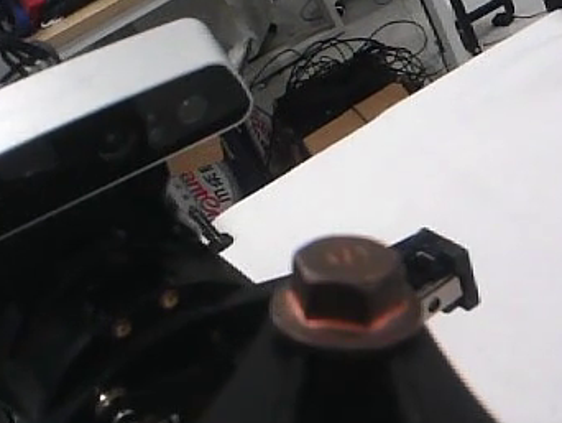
Operator: How far into the scene is the point at 495,30, counting from the camera?
a: 250.9 cm
b: 354.3 cm
c: 500.3 cm
Robot: a
Operator: How far into the scene is the point at 528,68, counting from the camera?
a: 34.9 cm
b: 69.7 cm
Robot: b
Operator: How far into the scene is the point at 125,357, counting from the camera?
a: 85.3 cm
b: 8.9 cm
c: 40.2 cm
d: 18.9 cm
Robot: d
